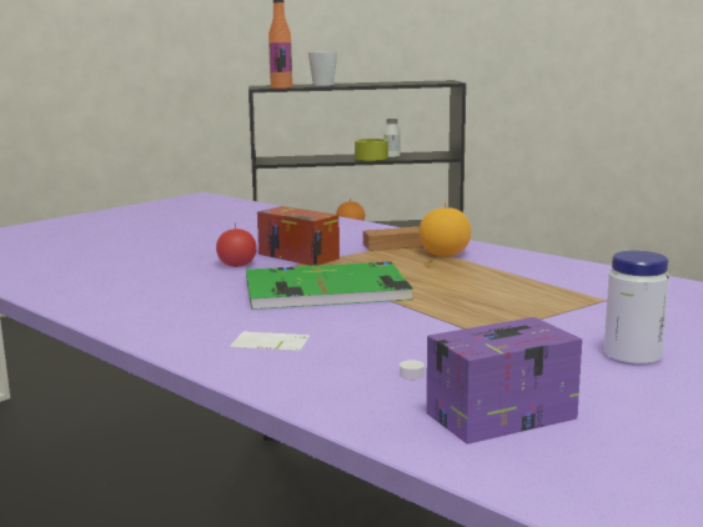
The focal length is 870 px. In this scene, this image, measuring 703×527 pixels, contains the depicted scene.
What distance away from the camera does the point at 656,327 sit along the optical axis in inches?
37.18

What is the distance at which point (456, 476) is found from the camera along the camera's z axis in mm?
725

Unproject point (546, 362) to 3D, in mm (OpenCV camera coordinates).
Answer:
(176, 90, 797)

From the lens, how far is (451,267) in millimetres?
1355

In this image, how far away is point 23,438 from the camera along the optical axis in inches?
100.29

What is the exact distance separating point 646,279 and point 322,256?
0.58 meters

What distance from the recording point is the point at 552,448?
30.38 inches

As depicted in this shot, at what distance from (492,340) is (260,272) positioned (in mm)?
547

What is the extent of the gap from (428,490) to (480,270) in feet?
2.16

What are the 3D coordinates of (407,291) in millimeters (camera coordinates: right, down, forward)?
(77, 38, 1193)

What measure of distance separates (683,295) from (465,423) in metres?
0.56

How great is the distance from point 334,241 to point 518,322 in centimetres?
58.5

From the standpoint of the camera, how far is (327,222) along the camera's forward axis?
1380 mm

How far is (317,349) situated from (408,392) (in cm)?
16.3

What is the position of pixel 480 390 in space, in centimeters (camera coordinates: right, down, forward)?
(11.3, 11.2, 77.2)

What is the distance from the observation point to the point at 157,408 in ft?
9.01

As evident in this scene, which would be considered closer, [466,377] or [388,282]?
[466,377]

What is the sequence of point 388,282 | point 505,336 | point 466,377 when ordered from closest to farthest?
1. point 466,377
2. point 505,336
3. point 388,282

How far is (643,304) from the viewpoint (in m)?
0.94

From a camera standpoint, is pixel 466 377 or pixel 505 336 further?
pixel 505 336

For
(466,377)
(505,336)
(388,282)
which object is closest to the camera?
(466,377)

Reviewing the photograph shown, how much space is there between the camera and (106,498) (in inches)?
87.06
